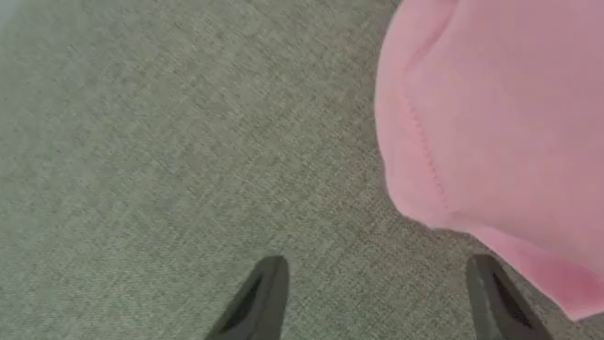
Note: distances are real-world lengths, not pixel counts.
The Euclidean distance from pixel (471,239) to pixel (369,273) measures 34 millimeters.
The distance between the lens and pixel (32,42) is 207 millimeters.
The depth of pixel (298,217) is 153 millimeters.
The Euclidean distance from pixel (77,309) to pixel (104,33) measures 105 millimeters.
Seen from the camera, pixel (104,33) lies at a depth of 195 millimeters.
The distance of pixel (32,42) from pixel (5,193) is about 61 millimeters.
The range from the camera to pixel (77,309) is 181 millimeters.
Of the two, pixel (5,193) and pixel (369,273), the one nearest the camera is pixel (369,273).
